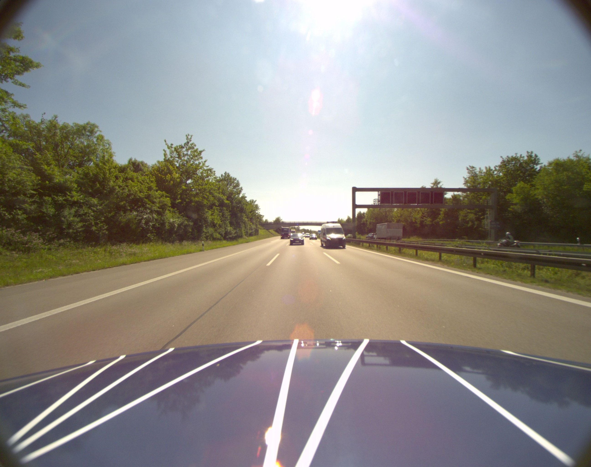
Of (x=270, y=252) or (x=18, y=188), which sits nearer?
(x=18, y=188)

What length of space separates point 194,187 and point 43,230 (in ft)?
60.0

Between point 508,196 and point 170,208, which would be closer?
point 170,208

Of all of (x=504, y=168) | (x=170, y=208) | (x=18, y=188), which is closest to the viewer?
(x=18, y=188)

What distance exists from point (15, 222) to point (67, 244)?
2444mm

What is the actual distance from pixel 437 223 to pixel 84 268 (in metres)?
53.6

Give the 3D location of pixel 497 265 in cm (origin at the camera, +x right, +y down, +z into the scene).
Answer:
(691, 102, 713)

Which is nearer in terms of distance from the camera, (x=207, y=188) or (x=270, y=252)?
(x=270, y=252)

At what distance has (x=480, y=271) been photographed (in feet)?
27.5

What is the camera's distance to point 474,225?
35096mm

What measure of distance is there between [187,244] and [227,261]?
14206 mm

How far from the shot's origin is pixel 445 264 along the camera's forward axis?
10539mm

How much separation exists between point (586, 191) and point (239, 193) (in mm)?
51685

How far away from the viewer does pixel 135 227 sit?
1718cm

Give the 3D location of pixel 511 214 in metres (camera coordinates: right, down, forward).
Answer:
(29.79, -3.00, 28.84)

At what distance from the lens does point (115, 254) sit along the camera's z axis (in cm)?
1466

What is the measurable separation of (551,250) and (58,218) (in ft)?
142

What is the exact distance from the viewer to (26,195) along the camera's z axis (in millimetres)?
11355

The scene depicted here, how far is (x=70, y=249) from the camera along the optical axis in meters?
12.5

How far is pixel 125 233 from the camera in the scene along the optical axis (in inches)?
654

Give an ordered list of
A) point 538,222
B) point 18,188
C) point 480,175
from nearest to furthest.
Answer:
1. point 18,188
2. point 538,222
3. point 480,175

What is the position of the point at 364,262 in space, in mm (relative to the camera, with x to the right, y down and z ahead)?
(3820, 1507, 11656)

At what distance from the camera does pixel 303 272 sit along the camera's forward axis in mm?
8777
